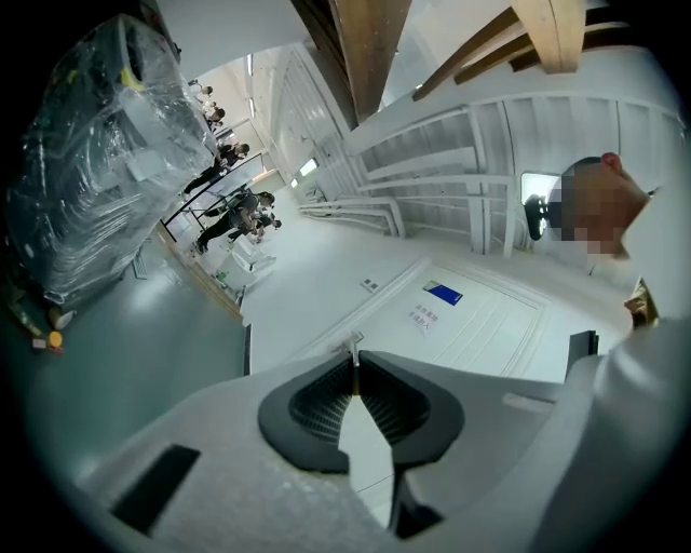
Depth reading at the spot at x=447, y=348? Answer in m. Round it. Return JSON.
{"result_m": 0.8}
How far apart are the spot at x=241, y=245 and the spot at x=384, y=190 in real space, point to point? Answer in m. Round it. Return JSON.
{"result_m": 3.3}
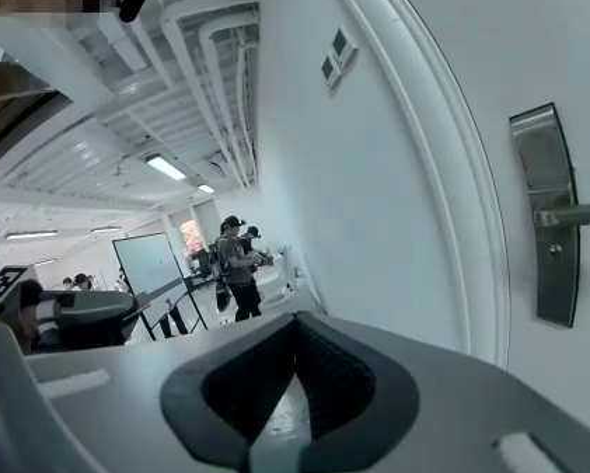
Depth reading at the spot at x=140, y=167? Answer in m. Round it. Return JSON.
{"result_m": 2.5}
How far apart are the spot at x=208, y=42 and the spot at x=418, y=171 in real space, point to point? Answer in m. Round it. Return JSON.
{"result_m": 1.3}
